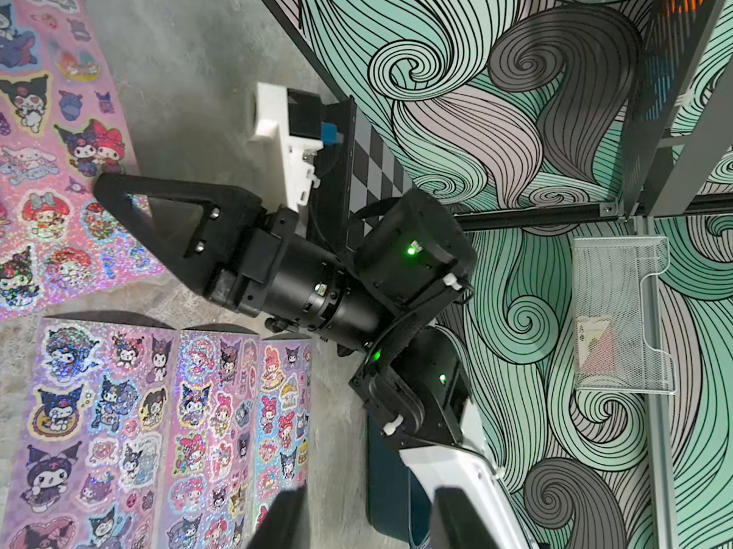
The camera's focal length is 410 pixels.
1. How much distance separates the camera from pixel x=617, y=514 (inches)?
approximately 29.7 in
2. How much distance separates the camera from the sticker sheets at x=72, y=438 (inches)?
approximately 9.0 in
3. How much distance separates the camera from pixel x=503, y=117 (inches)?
approximately 24.6 in
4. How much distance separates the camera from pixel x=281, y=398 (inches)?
approximately 15.6 in
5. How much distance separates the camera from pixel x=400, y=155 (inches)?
approximately 29.2 in
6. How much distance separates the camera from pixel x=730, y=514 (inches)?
approximately 27.1 in
